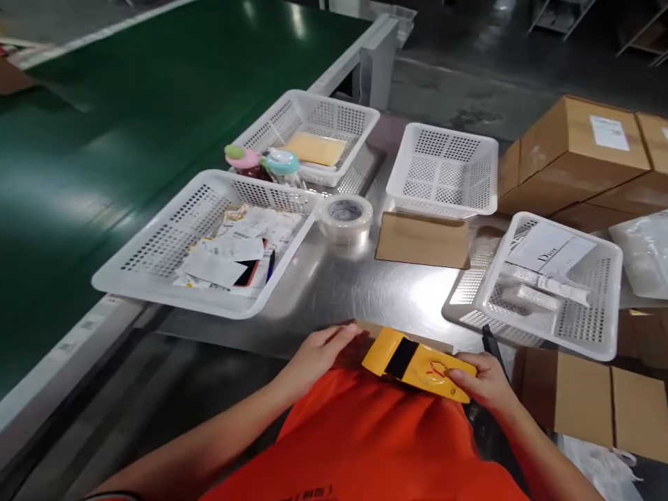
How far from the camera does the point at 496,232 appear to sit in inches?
24.35

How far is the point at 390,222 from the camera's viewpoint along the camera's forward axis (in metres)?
0.639

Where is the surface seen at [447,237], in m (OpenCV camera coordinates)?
(0.335, -0.053, 0.601)

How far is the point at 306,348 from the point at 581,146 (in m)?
0.683

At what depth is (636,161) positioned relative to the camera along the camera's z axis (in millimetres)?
320

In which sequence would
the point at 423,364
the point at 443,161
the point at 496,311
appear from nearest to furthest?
the point at 423,364 < the point at 496,311 < the point at 443,161

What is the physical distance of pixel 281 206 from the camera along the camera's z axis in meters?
0.668

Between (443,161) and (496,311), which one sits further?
(443,161)

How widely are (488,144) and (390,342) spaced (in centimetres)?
81.2

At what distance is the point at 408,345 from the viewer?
0.926 ft

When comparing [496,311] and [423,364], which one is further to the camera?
[496,311]

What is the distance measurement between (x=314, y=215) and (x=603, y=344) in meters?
0.753

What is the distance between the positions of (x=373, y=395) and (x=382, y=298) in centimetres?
29.1

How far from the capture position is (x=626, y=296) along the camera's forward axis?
49.4 centimetres

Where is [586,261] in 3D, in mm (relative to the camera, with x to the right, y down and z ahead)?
(704, 39, 479)

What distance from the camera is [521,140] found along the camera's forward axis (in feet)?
1.793

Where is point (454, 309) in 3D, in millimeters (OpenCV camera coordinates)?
(308, 202, 515)

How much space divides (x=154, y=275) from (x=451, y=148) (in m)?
0.951

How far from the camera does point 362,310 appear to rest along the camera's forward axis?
0.556 m

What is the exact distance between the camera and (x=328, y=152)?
84.2 cm

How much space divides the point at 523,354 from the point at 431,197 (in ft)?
2.060

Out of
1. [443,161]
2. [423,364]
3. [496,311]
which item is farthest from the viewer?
[443,161]
